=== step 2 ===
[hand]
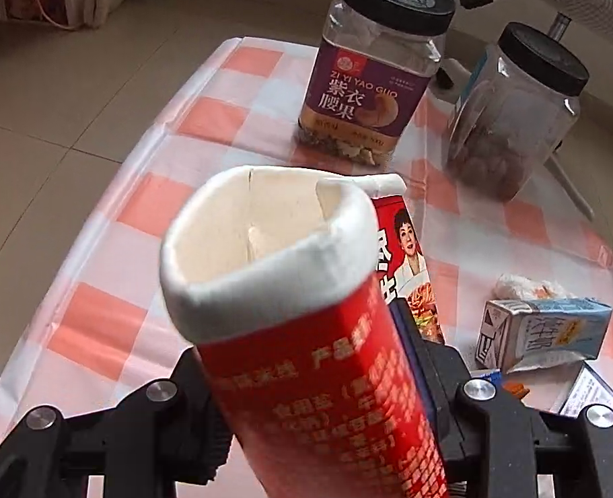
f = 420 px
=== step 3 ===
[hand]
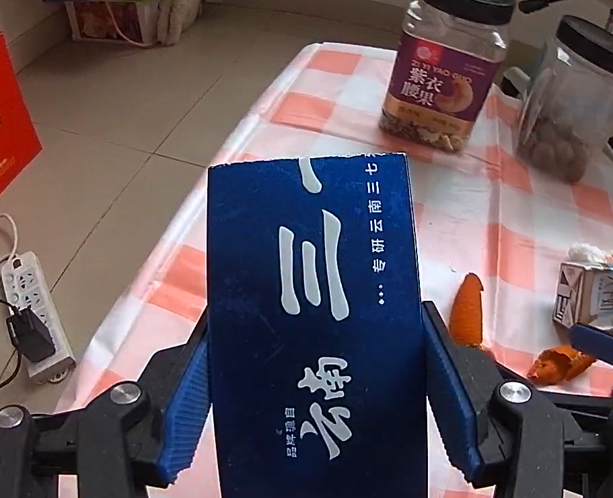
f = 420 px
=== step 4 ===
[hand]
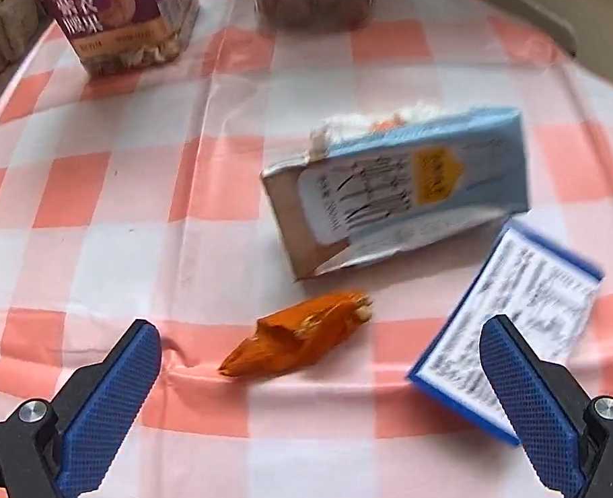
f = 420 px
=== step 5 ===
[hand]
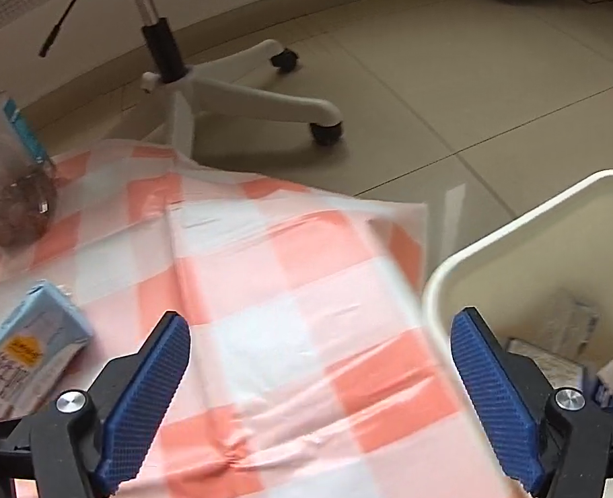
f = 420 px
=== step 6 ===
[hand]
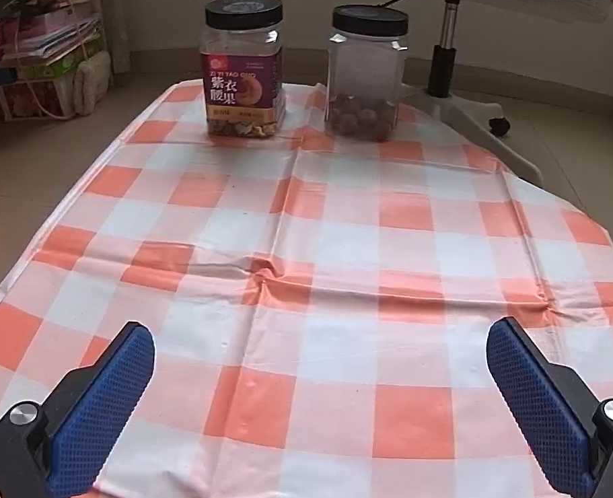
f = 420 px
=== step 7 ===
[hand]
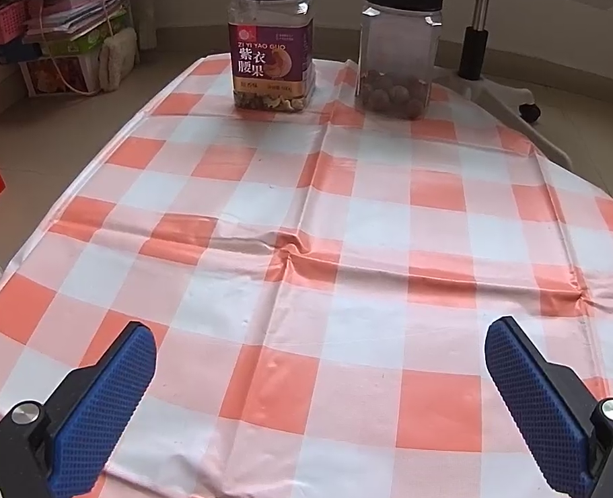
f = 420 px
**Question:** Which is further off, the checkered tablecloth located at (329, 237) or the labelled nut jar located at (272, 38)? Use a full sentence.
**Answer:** Ranking the checkered tablecloth located at (329, 237) and the labelled nut jar located at (272, 38) by depth, the farther comes out as the labelled nut jar.

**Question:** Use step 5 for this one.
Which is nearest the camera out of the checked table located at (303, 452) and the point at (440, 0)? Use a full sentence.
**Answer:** Between the point at (440, 0) and the checked table located at (303, 452), the nearer to the camera turns out to be the checked table located at (303, 452).

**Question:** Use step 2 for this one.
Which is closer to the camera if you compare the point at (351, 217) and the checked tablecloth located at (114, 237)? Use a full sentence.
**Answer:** In the comparison between the point at (351, 217) and the checked tablecloth located at (114, 237), the closer to the camera is the point at (351, 217).

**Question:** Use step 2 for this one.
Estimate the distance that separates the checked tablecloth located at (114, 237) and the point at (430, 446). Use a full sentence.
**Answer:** The checked tablecloth located at (114, 237) and the point at (430, 446) are 11.1 inches apart.

